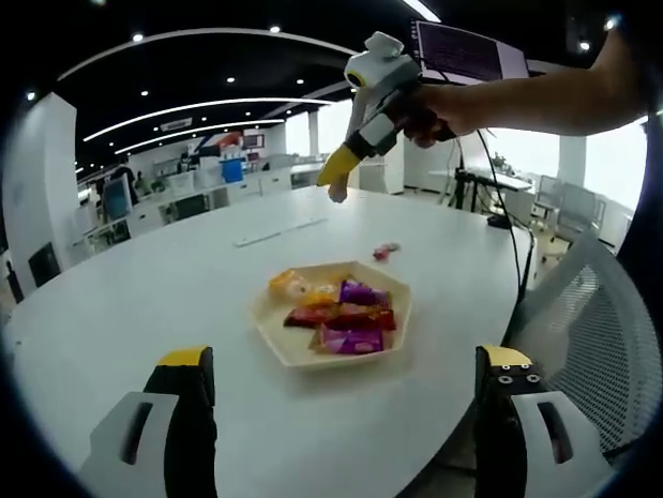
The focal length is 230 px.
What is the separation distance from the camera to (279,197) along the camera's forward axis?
3.639 feet

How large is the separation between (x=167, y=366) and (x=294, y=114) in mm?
6884

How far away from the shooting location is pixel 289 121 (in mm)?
5713

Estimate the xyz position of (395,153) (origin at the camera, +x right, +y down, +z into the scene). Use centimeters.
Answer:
(130.1, -196.7, 423.1)

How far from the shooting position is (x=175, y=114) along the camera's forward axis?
394.4 cm

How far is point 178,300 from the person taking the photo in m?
0.34

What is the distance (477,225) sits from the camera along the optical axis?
1.985ft

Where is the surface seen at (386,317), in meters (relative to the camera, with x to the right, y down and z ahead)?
(0.067, 0.084, 0.264)

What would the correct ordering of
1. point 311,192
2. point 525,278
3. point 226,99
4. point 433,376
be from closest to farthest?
point 433,376
point 525,278
point 311,192
point 226,99

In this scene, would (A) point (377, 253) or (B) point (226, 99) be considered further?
(B) point (226, 99)

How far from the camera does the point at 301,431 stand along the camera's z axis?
0.15 meters

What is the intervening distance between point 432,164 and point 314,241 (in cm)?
484.3

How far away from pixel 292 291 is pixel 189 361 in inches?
9.40

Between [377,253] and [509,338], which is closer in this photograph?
[509,338]

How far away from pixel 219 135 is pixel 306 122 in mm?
2712

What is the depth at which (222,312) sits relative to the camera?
1.039ft

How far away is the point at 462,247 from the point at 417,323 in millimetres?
295

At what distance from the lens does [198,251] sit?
1.813ft

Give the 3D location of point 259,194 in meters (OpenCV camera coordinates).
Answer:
(-0.821, -0.621, 2.440)

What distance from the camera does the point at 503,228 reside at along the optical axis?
57.4 centimetres

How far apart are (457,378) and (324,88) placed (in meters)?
6.15

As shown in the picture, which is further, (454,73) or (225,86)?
(225,86)

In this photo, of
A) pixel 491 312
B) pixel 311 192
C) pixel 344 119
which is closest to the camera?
pixel 491 312
